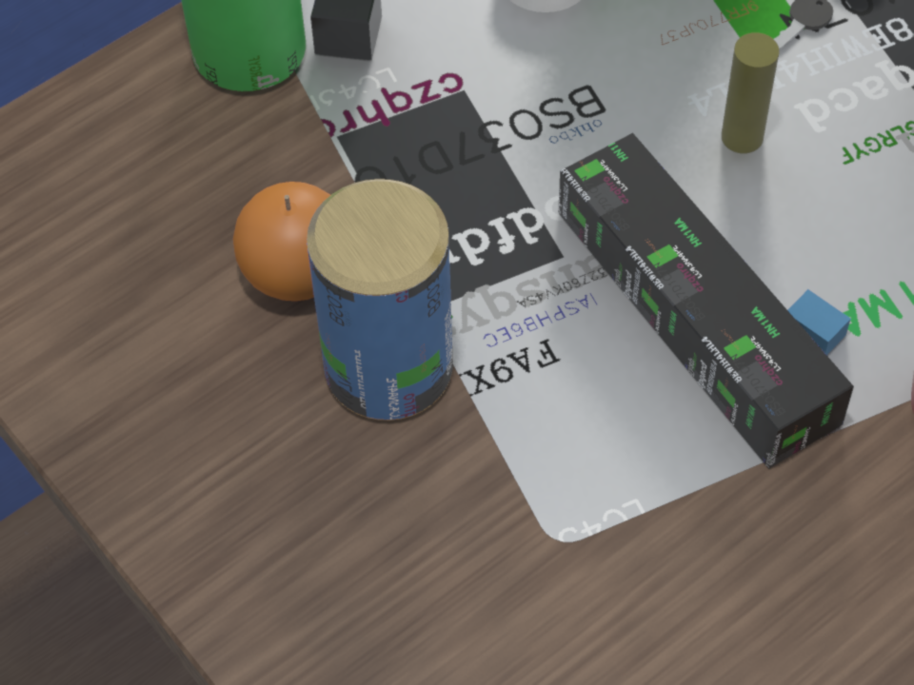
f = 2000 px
In terms of depth, which comes first from the camera: point x=423, y=374 or the key at x=805, y=18? -> Point x=423, y=374, it seems.
What is the depth value of the box at x=704, y=301? -> 1003 mm or so.
Compute the depth of the can at x=383, y=298 in camera coordinates. -> 916 mm from the camera.
Quick one: depth of the block at x=346, y=28? -> Its depth is about 1121 mm.
Point x=381, y=105 is how far from the camera? -> 1125 mm, roughly.
Distance from camera: which is greater, point x=175, y=678 or point x=760, y=68? -> My answer is point x=175, y=678.
